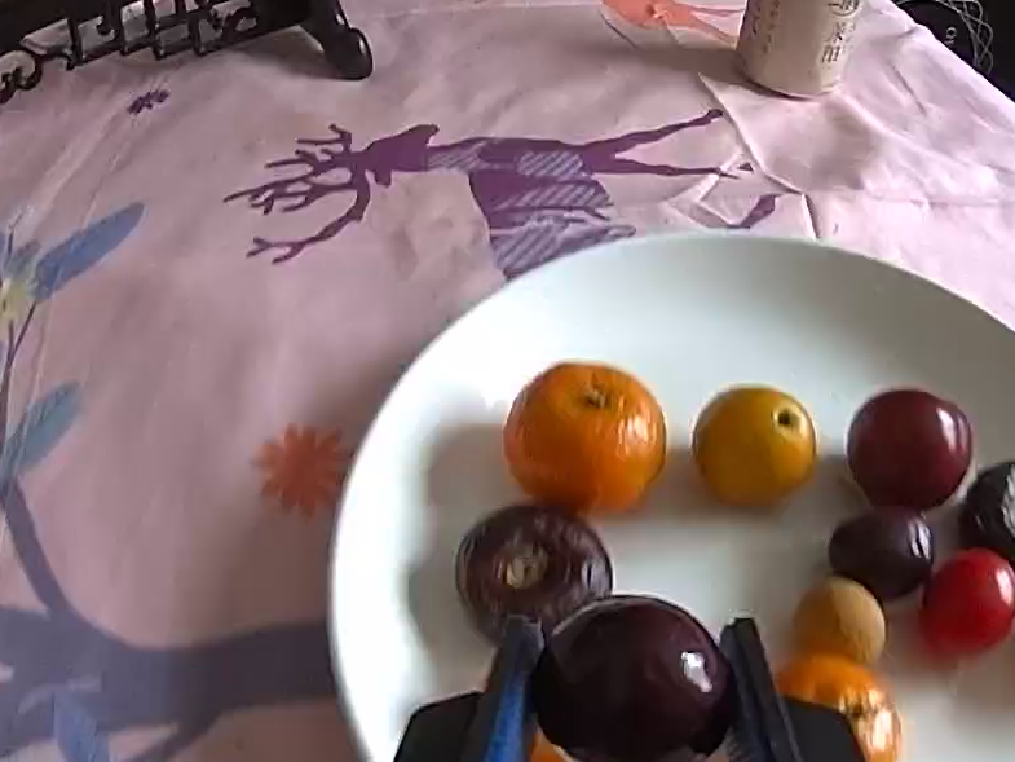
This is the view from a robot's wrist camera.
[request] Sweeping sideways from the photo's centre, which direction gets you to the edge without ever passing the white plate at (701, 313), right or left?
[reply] left
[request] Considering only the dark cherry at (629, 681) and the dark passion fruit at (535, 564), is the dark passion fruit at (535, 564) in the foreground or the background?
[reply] the background
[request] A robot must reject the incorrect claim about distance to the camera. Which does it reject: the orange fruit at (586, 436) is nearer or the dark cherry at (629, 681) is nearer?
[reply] the orange fruit is nearer
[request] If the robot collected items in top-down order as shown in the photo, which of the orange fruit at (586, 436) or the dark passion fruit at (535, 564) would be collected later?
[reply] the dark passion fruit
